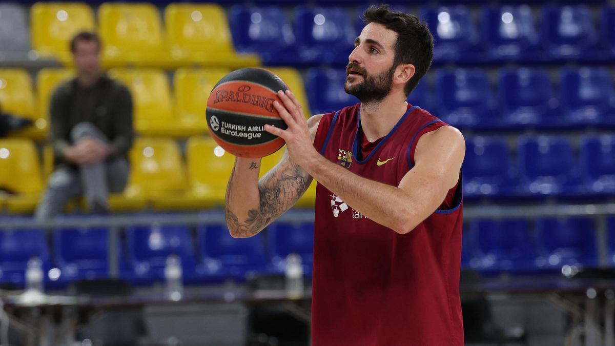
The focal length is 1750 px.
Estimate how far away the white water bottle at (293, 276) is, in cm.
1273.4
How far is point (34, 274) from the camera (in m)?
13.000
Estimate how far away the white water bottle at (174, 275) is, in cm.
1325.0
